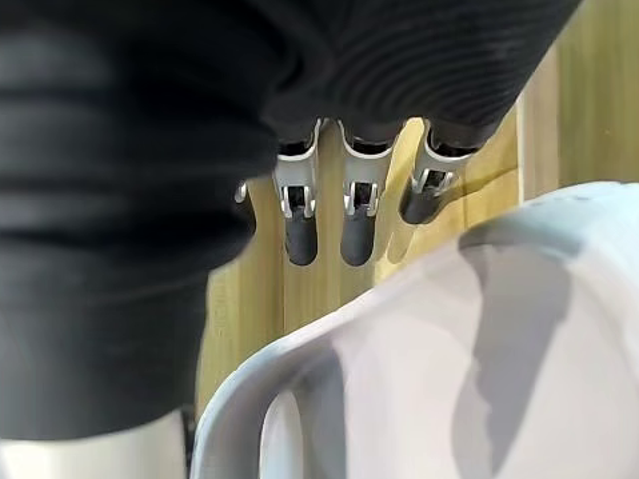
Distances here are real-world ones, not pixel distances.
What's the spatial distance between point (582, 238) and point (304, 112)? That's roughly 0.076 m.
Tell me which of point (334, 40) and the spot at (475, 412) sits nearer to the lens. Point (334, 40) is in front.
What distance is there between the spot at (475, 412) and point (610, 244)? 0.062 m
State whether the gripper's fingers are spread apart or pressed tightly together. Spread apart
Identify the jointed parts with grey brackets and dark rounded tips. They are the fingers of a robotic hand.
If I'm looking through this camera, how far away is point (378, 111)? Looks like 0.074 m.
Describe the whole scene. A black robotic hand with jointed grey and dark fingers reaches in from the top and left over a yellowish, wood-look surface. A large pale, curved object with a light bluish edge fills the lower right, with shadows falling across it.
